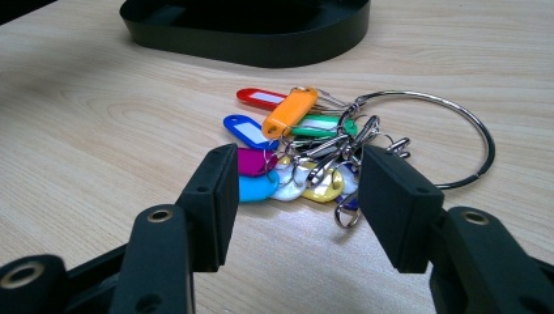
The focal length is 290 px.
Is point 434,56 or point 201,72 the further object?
point 201,72

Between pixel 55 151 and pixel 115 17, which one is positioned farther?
pixel 115 17

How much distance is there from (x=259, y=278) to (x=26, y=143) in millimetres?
226

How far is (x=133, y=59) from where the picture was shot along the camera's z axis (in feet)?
0.986

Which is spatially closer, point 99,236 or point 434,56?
point 99,236

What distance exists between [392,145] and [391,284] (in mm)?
74

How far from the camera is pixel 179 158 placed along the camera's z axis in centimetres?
18.9

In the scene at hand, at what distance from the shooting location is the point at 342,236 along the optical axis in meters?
0.137

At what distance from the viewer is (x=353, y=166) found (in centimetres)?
15.5

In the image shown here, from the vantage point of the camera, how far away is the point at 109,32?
36.4 centimetres

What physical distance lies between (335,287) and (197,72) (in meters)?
0.217

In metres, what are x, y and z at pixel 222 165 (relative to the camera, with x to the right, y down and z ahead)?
(-0.016, 0.003, 0.087)

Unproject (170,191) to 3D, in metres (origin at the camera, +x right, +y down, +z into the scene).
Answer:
(-0.064, 0.021, 0.171)

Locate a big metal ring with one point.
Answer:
[451, 131]

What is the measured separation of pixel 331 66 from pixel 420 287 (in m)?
0.179

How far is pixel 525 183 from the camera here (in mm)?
142

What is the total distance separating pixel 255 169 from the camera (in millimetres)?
156

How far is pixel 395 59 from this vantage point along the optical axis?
0.764 feet
